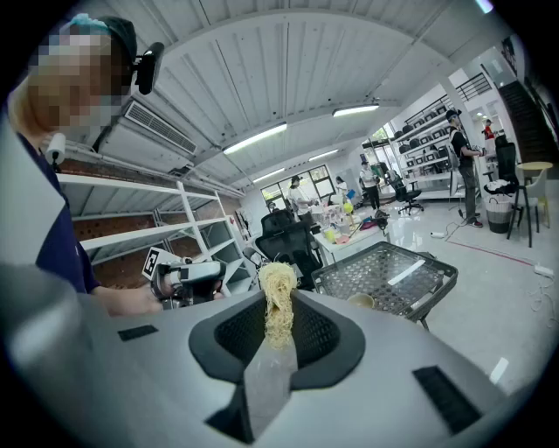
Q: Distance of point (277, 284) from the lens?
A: About 9.6 centimetres from the camera.
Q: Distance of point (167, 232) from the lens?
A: About 100.8 centimetres from the camera.
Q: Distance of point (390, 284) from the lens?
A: About 48.1 centimetres from the camera.
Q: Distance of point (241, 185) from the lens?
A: About 438.9 centimetres from the camera.
